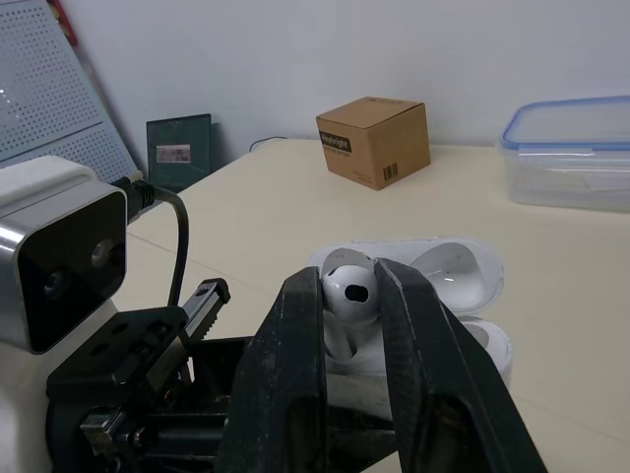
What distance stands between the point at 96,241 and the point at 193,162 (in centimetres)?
93.9

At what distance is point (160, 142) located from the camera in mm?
1067

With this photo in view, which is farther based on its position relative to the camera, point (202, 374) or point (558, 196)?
point (558, 196)

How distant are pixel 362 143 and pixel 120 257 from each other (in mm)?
426

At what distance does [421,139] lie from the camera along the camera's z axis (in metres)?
0.537

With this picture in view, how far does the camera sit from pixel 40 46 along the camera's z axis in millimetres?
1097

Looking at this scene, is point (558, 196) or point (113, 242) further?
point (558, 196)

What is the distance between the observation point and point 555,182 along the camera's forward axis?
0.391 metres

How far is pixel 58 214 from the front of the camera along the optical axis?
9.9 centimetres

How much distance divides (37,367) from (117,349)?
2.2 cm

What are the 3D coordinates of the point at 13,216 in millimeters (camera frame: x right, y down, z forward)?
(-76, -6, 93)

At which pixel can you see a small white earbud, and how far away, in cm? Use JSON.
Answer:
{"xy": [347, 280], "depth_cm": 9.3}

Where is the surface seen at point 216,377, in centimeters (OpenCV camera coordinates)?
(-4.1, 5.5, 15.0)

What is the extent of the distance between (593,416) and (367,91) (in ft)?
1.853

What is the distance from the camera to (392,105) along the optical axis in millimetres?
550

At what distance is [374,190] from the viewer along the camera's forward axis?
0.538 metres

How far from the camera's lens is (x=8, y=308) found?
96 millimetres
